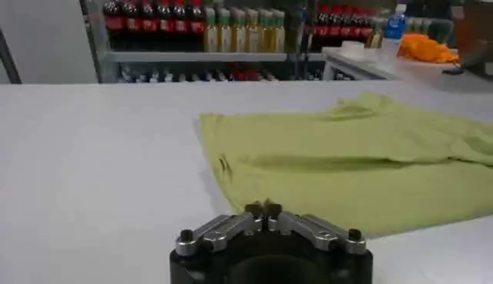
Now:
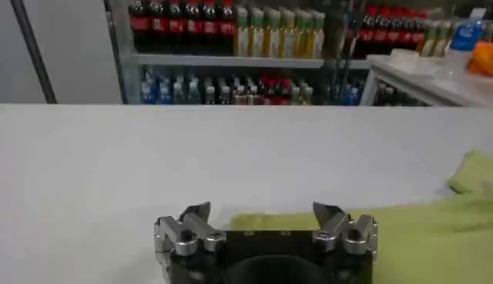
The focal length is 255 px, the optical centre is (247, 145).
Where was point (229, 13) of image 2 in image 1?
[198, 13]
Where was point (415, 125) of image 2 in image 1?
[348, 92]
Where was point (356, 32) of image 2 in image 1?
[312, 28]
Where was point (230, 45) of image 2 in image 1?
[201, 42]
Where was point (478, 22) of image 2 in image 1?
[402, 16]
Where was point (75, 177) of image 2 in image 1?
[80, 126]
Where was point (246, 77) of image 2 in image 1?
[218, 72]
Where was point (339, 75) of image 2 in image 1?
[300, 67]
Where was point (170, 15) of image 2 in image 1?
[144, 14]
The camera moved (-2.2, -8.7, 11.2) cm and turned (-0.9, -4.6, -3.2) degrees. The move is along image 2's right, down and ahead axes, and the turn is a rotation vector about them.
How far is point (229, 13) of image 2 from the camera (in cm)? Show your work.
Same point in image 1: (198, 13)
Lens distortion: small
With the camera's turn undone = (198, 13) rotated by (0.9, 4.6, 3.2) degrees = (226, 7)
Shift in y = 7 - 13 = -6 px, too small to triangulate
Depth ≈ 108.7 cm
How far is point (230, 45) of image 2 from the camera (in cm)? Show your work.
Same point in image 1: (201, 42)
Lens distortion: small
With the camera's turn undone = (201, 42) rotated by (0.9, 4.6, 3.2) degrees = (228, 37)
Shift in y = 37 - 45 = -8 px, too small to triangulate
Depth ≈ 116.7 cm
